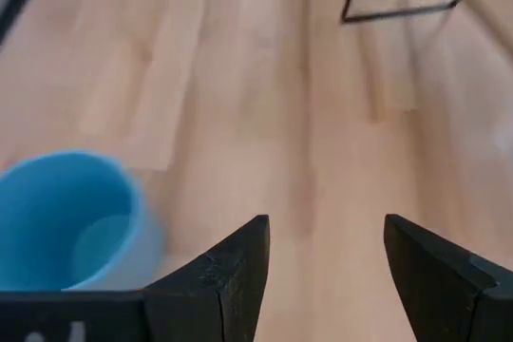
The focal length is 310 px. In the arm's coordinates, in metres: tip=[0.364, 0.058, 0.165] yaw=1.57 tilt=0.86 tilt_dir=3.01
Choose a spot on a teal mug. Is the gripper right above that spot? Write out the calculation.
Teal mug: at (81, 233)
Spot straight below the gripper: (283, 289)
Offset right in the image ~ -0.167 m
Offset up in the image ~ 0.036 m
Image right, in the arm's axes = (cos(yaw), sin(yaw)) = (cos(1.57), sin(1.57)) = (0.001, 1.000)
Image up, in the arm's axes = (-sin(yaw), cos(yaw)) = (-1.000, 0.001)
Move = offset right * image right + offset up * image up = -0.167 * (0.001, 1.000) + 0.036 * (-1.000, 0.001) = (-0.036, -0.167) m
New position = tip + move = (0.364, 0.058) + (-0.036, -0.167) = (0.328, -0.109) m
Length of the move = sqrt((-0.036)**2 + (-0.167)**2) = 0.171 m
Lined up (within 0.02 m)? 0.171 >= 0.02, so no
